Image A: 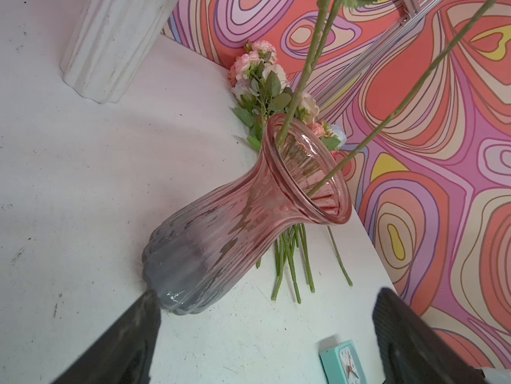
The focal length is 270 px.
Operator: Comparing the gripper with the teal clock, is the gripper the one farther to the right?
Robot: No
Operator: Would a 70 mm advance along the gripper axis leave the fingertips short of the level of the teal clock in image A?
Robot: Yes
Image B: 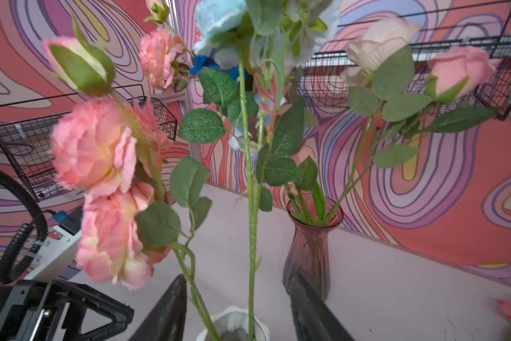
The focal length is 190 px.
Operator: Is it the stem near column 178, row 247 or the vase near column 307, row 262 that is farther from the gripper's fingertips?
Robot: The vase
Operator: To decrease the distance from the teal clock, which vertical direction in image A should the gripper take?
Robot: Down
